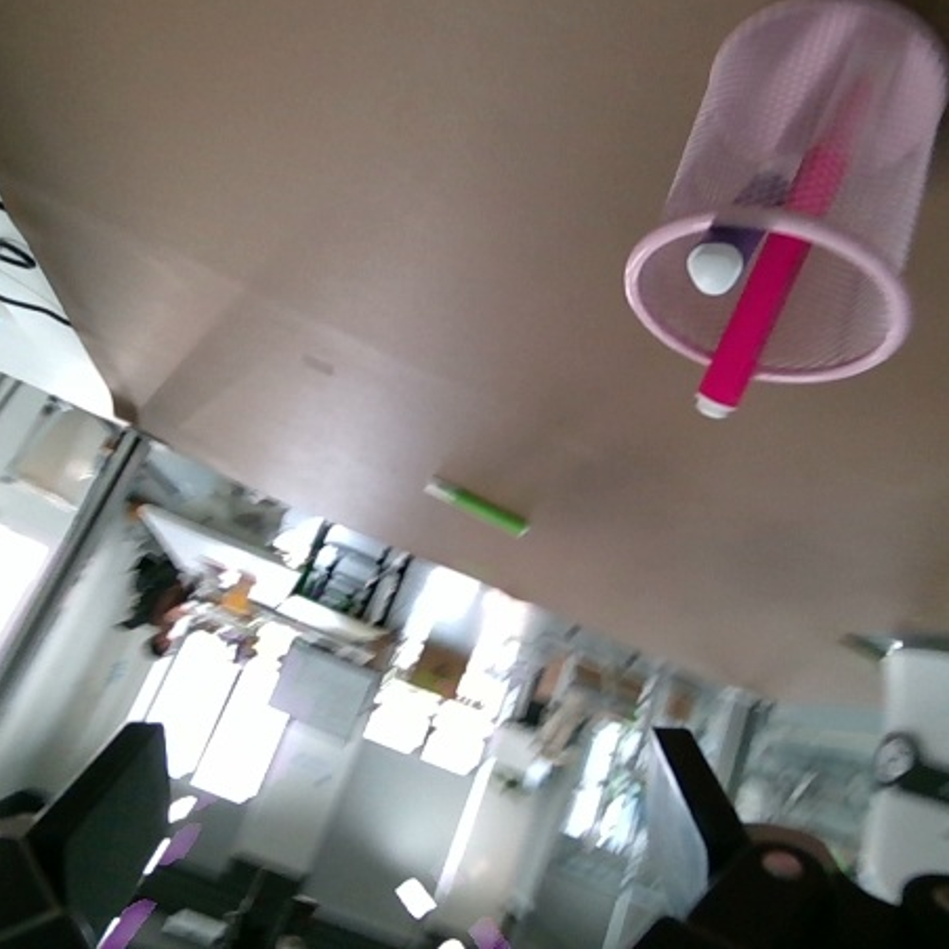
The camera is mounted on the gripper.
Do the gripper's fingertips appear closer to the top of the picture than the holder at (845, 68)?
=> no
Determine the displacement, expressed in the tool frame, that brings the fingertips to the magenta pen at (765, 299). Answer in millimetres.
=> right by 110 mm; up by 96 mm; forward by 117 mm
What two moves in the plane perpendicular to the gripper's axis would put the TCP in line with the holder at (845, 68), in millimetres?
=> right by 132 mm; up by 169 mm
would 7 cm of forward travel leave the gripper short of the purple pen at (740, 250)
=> yes
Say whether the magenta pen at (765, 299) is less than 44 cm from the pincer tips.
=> yes
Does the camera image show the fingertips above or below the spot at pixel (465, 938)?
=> above
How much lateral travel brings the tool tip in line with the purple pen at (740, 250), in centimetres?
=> right by 9.1 cm
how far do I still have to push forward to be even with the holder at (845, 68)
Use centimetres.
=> 11.3 cm
